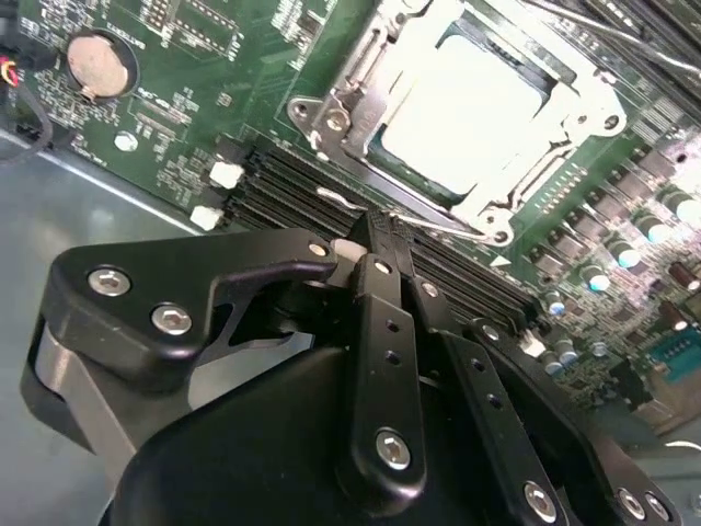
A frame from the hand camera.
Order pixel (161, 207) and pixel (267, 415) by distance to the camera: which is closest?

Pixel (267, 415).

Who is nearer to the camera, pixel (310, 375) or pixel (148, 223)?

Pixel (310, 375).

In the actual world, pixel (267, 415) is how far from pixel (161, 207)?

About 14 cm.

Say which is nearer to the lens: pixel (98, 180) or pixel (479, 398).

Pixel (479, 398).

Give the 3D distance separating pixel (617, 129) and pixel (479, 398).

About 12 cm.

